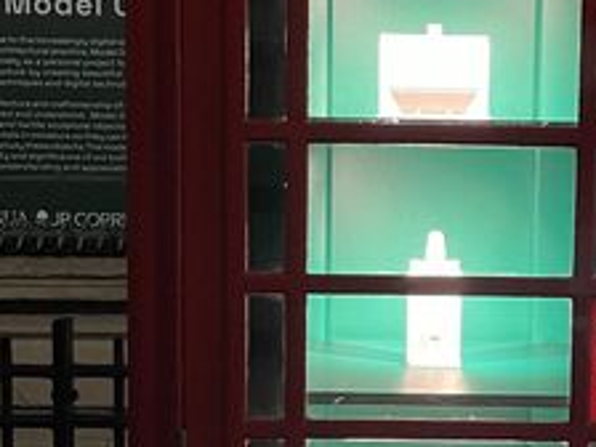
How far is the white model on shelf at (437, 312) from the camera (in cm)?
293.2
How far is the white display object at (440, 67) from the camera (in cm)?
284.2
